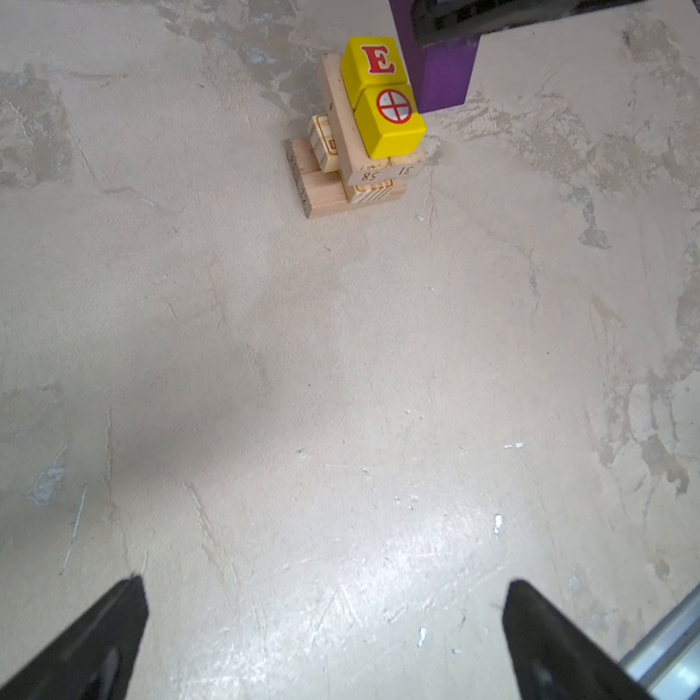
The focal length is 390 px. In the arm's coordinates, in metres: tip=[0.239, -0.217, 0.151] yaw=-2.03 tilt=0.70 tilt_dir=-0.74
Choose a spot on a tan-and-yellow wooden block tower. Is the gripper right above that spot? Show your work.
Tan-and-yellow wooden block tower: at (356, 159)
Where the gripper would land: (266, 483)
Error right in the picture ≈ 0.043 m
Error up in the picture ≈ 0.170 m
Picture right, in the arm's axes = (cos(yaw), sin(yaw)) = (cos(-2.03), sin(-2.03)) = (-0.443, -0.896)
Picture up, in the arm's axes = (-sin(yaw), cos(yaw)) = (0.896, -0.443)
Move = error right × picture right + error up × picture up = 0.043 × (-0.443, -0.896) + 0.170 × (0.896, -0.443) = (0.133, -0.114) m
New position = tip + move = (0.239, -0.217) + (0.133, -0.114) = (0.372, -0.331) m
Distance to move = √(0.133² + (-0.114)²) = 0.175 m
Lined up (within 0.02 m)? 0.175 ≥ 0.02, so no
